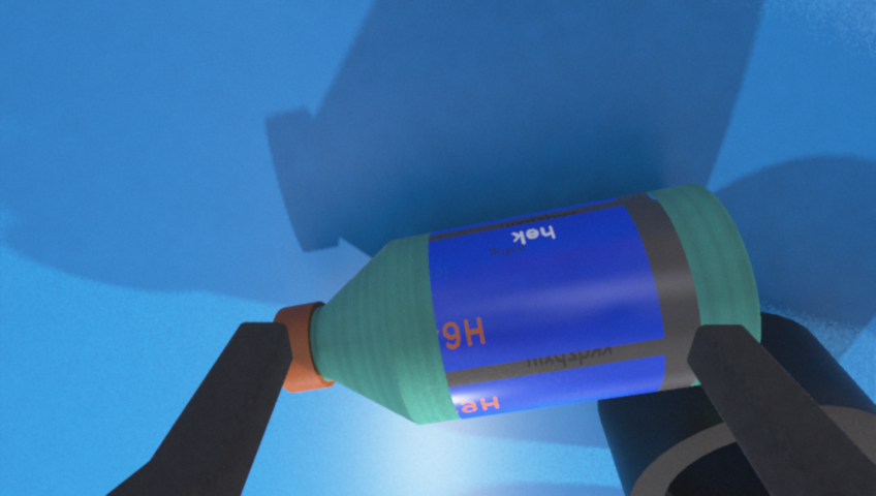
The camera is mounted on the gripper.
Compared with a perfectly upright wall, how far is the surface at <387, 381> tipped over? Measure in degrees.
55
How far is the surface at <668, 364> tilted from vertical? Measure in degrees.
88
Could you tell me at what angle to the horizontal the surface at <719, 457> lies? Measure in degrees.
90
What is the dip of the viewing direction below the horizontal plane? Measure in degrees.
55
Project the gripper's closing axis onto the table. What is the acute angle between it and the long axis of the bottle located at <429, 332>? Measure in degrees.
12
